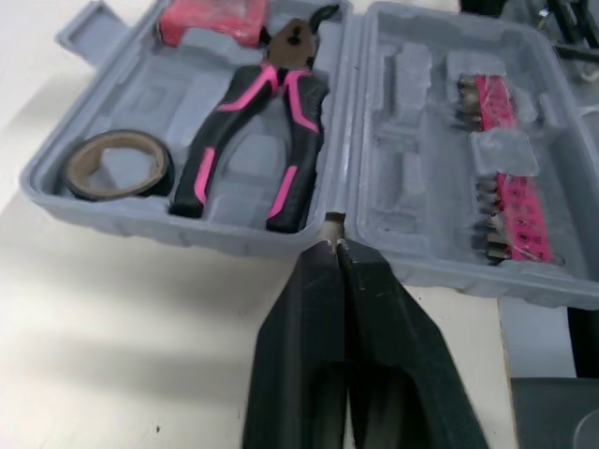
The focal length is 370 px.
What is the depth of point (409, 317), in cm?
6.5
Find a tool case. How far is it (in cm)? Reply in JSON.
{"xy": [398, 170], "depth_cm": 17.6}
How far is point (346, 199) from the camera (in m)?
0.152
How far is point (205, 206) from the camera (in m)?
0.154
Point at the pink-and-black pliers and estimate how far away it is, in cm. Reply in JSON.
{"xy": [285, 67], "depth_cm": 20.4}
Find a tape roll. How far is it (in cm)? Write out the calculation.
Location: (84, 163)
Opposite edges: (64, 170), (171, 159)
Size in the image = √((171 − 64)² + (170 − 159)²) = 108 px
True size ≈ 4.4 cm
Distance from the camera = focal length × true size ÷ size in the image = 370 × 4.4 ÷ 108 = 15.1 cm
